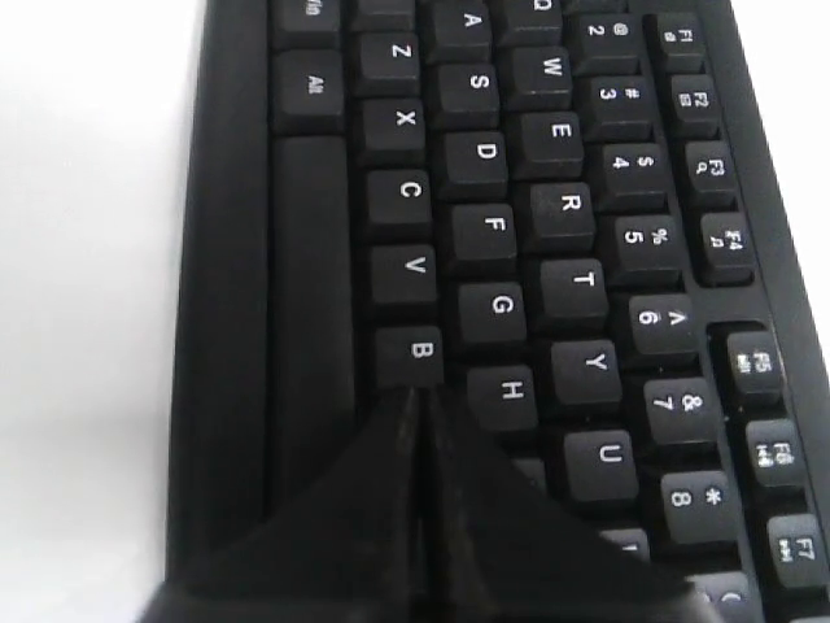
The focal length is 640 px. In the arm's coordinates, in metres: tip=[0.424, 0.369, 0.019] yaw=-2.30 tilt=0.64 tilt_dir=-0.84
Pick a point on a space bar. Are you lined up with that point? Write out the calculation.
Space bar: pixel (313, 340)
Spot straight below the gripper: (416, 465)
Offset right in the image ≈ -0.023 m
Offset up in the image ≈ 0.025 m
Image right, in the arm's axes = (cos(yaw), sin(yaw)) = (cos(-2.30), sin(-2.30)) = (-0.666, -0.746)
Image up, in the arm's axes = (-sin(yaw), cos(yaw)) = (0.746, -0.666)
Move = offset right * image right + offset up * image up = -0.023 * (-0.666, -0.746) + 0.025 * (0.746, -0.666) = (0.034, 0.001) m
Target = tip + move = (0.424, 0.369) + (0.034, 0.001) = (0.458, 0.370) m
Length of the move = sqrt(0.034^2 + 0.001^2) = 0.034 m
Lined up (within 0.02 m)? 0.034 >= 0.02, so no
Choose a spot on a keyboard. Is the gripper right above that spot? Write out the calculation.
Keyboard: pixel (509, 201)
Spot straight below the gripper: (416, 465)
Offset right in the image ≈ 0.021 m
Offset up in the image ≈ 0.060 m
Image right, in the arm's axes = (cos(yaw), sin(yaw)) = (cos(-2.30), sin(-2.30)) = (-0.666, -0.746)
Image up, in the arm's axes = (-sin(yaw), cos(yaw)) = (0.746, -0.666)
Move = offset right * image right + offset up * image up = 0.021 * (-0.666, -0.746) + 0.060 * (0.746, -0.666) = (0.031, -0.056) m
Target = tip + move = (0.424, 0.369) + (0.031, -0.056) = (0.455, 0.313) m
Length of the move = sqrt(0.031^2 + (-0.056)^2) = 0.064 m
Lined up (within 0.02 m)? 0.064 >= 0.02, so no
